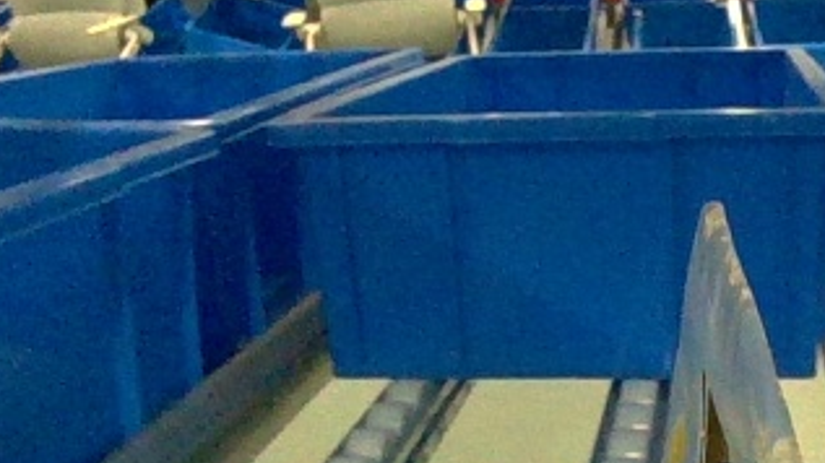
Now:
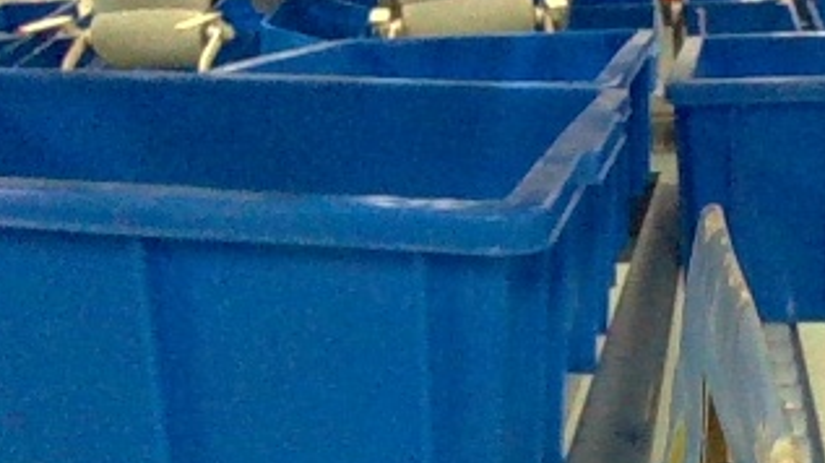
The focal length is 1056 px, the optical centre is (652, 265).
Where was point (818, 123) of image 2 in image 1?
[424, 163]
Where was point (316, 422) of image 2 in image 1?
out of view
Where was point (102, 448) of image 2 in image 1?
out of view
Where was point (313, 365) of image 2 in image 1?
out of view
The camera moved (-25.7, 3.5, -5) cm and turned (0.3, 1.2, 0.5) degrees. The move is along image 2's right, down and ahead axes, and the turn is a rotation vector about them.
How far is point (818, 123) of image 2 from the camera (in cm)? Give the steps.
Same point in image 1: (424, 163)
Lens distortion: small
With the camera's turn undone = (424, 163) rotated by (-0.3, -1.2, -0.5) degrees = (400, 170)
Shift in x = 400 - 818 = -418 px
Pixels from centre = 400 - 652 = -252 px
Depth = (focal length * move right - pixels from centre * move ahead) / shift = (1056 * (-25.7) - (-252) * (-5)) / (-418) = (-27139.2 - 1260) / (-418) = -28399.2 / (-418) = 67.9 cm
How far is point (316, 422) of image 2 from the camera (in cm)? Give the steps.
Same point in image 1: out of view, so can't triangulate
Depth ~ 38.1 cm
